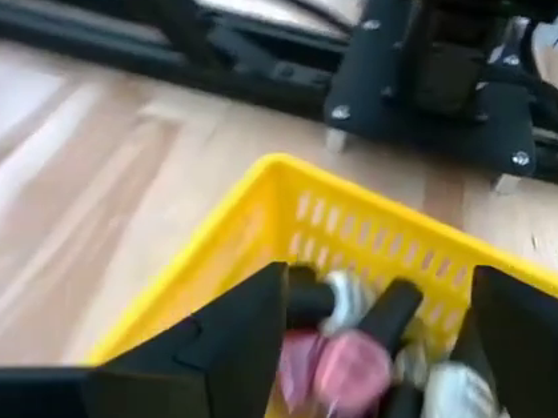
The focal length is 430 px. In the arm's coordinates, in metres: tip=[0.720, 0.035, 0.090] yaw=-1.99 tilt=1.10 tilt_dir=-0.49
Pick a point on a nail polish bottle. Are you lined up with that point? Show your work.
Nail polish bottle: at (356, 361)
Going straight down, the gripper lands at: (349, 366)
Offset right in the image ≈ 0.002 m
Offset up in the image ≈ 0.002 m
Image right, in the arm's axes = (cos(yaw), sin(yaw)) = (cos(-1.99), sin(-1.99)) = (-0.407, -0.913)
Image up, in the arm's axes = (-sin(yaw), cos(yaw)) = (0.913, -0.407)
Move = offset right * image right + offset up * image up = 0.002 * (-0.407, -0.913) + 0.002 * (0.913, -0.407) = (0.001, -0.003) m
Target = tip + move = (0.720, 0.035) + (0.001, -0.003) = (0.721, 0.032) m
Length of the move = sqrt(0.001^2 + (-0.003)^2) = 0.003 m
Lined up (within 0.02 m)? 0.003 < 0.02, so yes
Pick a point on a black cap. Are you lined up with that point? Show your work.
Black cap: at (385, 321)
Going straight down, the gripper lands at: (349, 366)
Offset right in the image ≈ 0.014 m
Offset up in the image ≈ 0.018 m
Image right, in the arm's axes = (cos(yaw), sin(yaw)) = (cos(-1.99), sin(-1.99)) = (-0.407, -0.913)
Image up, in the arm's axes = (-sin(yaw), cos(yaw)) = (0.913, -0.407)
Move = offset right * image right + offset up * image up = 0.014 * (-0.407, -0.913) + 0.018 * (0.913, -0.407) = (0.011, -0.020) m
Target = tip + move = (0.720, 0.035) + (0.011, -0.020) = (0.731, 0.015) m
Length of the move = sqrt(0.011^2 + (-0.020)^2) = 0.023 m
Lined up (within 0.02 m)? 0.023 >= 0.02, so no
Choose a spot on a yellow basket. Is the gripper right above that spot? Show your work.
Yellow basket: at (296, 214)
Going straight down, the gripper lands at: (349, 366)
Offset right in the image ≈ -0.024 m
Offset up in the image ≈ 0.065 m
Image right, in the arm's axes = (cos(yaw), sin(yaw)) = (cos(-1.99), sin(-1.99)) = (-0.407, -0.913)
Image up, in the arm's axes = (-sin(yaw), cos(yaw)) = (0.913, -0.407)
Move = offset right * image right + offset up * image up = -0.024 * (-0.407, -0.913) + 0.065 * (0.913, -0.407) = (0.069, -0.005) m
Target = tip + move = (0.720, 0.035) + (0.069, -0.005) = (0.789, 0.030) m
Length of the move = sqrt(0.069^2 + (-0.005)^2) = 0.069 m
Lined up (within 0.02 m)? 0.069 >= 0.02, so no
